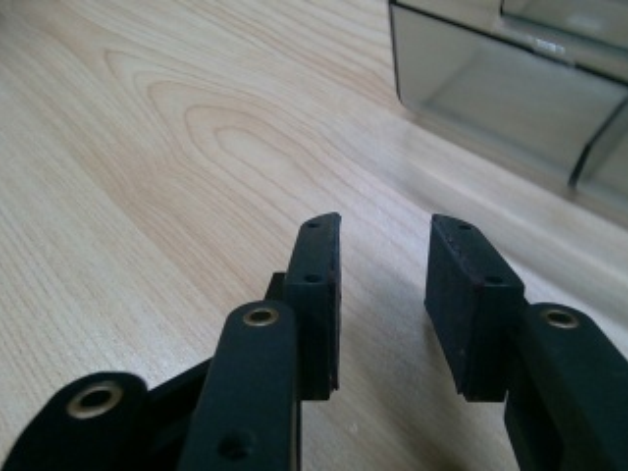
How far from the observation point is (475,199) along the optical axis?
0.126 meters

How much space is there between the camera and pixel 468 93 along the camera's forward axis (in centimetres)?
13.2

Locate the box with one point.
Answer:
(605,101)

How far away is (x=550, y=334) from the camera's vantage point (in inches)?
2.40

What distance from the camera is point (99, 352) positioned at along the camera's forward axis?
12.6 cm

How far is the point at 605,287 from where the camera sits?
0.103m

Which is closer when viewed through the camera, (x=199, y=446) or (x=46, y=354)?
(x=199, y=446)

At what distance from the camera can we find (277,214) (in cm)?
13.9

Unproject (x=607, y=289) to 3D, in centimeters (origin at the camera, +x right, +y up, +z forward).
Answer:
(7.5, -1.4, 10.2)

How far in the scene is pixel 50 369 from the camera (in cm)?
12.6

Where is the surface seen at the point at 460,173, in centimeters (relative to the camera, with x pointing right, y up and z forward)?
(4.7, 2.0, 13.2)

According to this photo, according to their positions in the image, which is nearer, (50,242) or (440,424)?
(440,424)

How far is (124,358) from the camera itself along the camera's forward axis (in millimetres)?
123

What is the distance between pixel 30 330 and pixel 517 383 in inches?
5.38

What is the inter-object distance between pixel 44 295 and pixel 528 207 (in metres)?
0.152

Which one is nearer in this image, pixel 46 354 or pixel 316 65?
pixel 46 354

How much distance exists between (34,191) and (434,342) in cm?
15.8

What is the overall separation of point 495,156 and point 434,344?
0.066 metres
